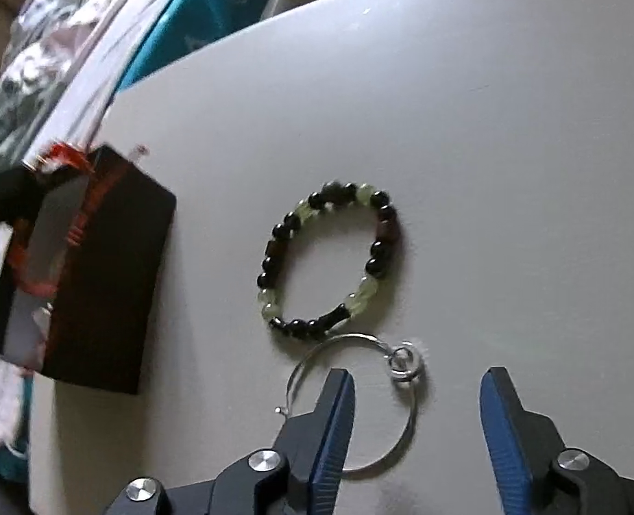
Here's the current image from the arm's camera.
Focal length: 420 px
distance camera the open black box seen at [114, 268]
7.8 in.

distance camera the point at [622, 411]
3.8 in.

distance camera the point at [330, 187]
7.0 in.

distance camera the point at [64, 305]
6.7 in.

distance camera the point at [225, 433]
6.5 in.

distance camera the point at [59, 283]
6.6 in.

